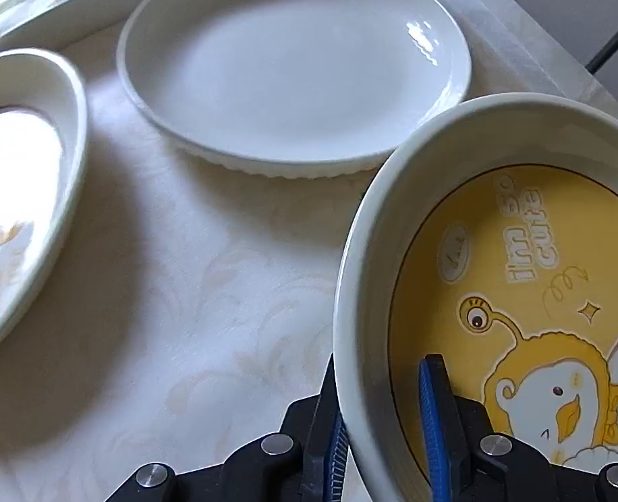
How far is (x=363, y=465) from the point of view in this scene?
0.084 metres

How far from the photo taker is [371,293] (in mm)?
106

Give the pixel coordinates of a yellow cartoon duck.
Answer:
(556, 394)

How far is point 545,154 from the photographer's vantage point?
5.24 inches

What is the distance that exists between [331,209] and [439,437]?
93 millimetres

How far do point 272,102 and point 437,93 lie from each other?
7.8cm

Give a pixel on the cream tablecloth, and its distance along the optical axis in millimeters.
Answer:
(152, 355), 122 millimeters

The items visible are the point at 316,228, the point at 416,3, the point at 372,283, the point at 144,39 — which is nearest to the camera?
the point at 372,283

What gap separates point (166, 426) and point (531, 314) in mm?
121

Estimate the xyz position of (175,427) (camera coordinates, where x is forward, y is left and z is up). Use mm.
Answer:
(113, 43, -52)

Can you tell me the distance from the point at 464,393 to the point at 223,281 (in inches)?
3.28

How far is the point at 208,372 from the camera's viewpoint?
12.1 centimetres

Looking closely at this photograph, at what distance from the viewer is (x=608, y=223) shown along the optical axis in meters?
0.129

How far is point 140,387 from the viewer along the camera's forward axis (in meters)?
0.117

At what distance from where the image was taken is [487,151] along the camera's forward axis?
13.0 centimetres

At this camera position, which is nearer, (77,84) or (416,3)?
(77,84)

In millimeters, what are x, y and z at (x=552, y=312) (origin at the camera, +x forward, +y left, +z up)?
(118, -80, -20)

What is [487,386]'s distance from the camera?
11.0 centimetres

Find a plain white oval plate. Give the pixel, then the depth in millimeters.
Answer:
(294,58), 179 millimeters

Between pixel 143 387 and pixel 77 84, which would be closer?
pixel 143 387
